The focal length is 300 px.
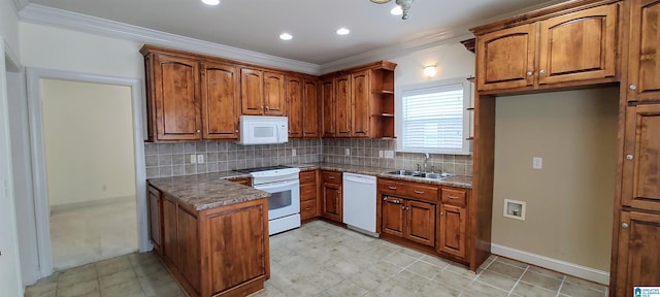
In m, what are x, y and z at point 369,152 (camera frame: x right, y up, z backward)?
(0.63, -0.06, -4.67)

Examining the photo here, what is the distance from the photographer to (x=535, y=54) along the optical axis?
2514mm

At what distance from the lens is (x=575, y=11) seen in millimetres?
2307

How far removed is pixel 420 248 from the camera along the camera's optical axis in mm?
3486

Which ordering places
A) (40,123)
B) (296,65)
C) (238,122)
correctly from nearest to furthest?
1. (40,123)
2. (238,122)
3. (296,65)

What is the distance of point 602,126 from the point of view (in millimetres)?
2623

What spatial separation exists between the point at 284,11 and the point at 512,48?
2146mm

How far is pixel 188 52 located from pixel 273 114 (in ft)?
4.50

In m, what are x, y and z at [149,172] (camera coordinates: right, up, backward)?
(-2.18, -0.29, -3.55)

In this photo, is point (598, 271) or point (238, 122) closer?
point (598, 271)

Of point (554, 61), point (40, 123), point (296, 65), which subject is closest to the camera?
point (554, 61)

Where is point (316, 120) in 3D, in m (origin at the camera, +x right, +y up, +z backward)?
(-0.23, 0.47, -4.94)

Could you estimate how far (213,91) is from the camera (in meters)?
3.73

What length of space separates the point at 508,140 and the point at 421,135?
1060 mm

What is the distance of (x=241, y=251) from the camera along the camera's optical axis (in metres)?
2.56

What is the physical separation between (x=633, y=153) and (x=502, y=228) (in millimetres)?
1505

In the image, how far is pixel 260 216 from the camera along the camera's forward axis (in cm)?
268

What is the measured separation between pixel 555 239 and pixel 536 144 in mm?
962

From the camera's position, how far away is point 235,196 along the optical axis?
253 centimetres

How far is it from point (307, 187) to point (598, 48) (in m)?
3.58

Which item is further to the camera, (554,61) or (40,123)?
(40,123)

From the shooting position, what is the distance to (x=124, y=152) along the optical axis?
6.03 m

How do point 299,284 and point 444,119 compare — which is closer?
point 299,284
